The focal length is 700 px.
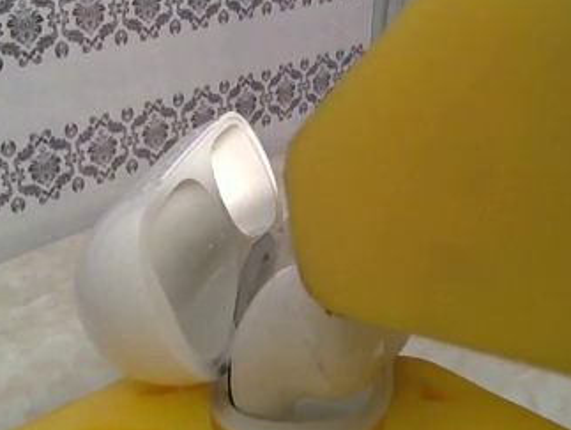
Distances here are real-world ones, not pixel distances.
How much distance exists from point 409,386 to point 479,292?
0.130 feet

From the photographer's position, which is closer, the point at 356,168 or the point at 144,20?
the point at 356,168

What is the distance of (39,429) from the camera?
0.235 ft

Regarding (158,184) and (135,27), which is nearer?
(158,184)

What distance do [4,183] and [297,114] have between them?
36.0 cm

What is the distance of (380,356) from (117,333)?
28mm

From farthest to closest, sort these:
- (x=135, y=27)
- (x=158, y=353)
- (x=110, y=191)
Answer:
(x=110, y=191)
(x=135, y=27)
(x=158, y=353)

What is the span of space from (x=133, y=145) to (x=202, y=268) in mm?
629

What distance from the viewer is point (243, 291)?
0.092 metres

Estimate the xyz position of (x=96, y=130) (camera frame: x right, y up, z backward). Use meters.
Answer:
(-0.179, 0.081, -0.658)

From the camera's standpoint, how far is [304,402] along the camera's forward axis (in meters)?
0.076

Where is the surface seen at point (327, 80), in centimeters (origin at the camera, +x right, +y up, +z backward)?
(5.3, 16.8, -85.5)

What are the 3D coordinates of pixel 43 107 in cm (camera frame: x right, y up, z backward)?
(-21.4, 9.6, -61.1)

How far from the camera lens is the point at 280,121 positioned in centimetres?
82.6

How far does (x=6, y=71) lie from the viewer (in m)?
0.576

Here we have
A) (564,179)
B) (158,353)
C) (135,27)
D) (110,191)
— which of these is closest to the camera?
(564,179)

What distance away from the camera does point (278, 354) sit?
0.244ft

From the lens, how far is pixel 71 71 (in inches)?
24.28

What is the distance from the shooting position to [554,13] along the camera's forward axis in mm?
37

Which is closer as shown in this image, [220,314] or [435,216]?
[435,216]

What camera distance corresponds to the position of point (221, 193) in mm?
104
